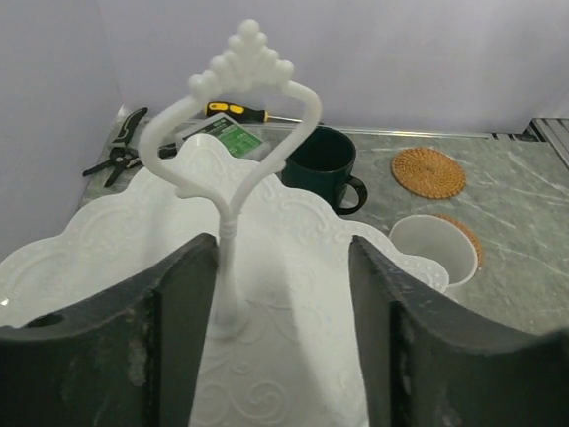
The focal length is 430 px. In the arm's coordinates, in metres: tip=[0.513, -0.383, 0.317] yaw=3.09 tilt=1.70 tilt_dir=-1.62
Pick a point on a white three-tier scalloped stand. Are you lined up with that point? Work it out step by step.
White three-tier scalloped stand: pixel (280, 372)
Going straight down, the gripper lands at: (281, 242)
Gap right in the picture: about 0.001 m
Gap up in the picture: about -0.032 m
Picture right, in the arm's axes = (cos(yaw), sin(yaw)) = (cos(3.09), sin(3.09)) = (-0.999, 0.052)
Picture up, in the arm's axes = (-sin(yaw), cos(yaw)) = (-0.052, -0.999)
Move = gap right * picture right + gap up * picture up = 0.001 * (-0.999, 0.052) + (-0.032) * (-0.052, -0.999) = (0.001, 0.032) m
Goal = tip + move = (0.513, -0.383) + (0.001, 0.032) = (0.514, -0.351) m
Length of the move = sqrt(0.001^2 + 0.032^2) = 0.032 m
Lined up (within 0.02 m)? 0.032 >= 0.02, so no
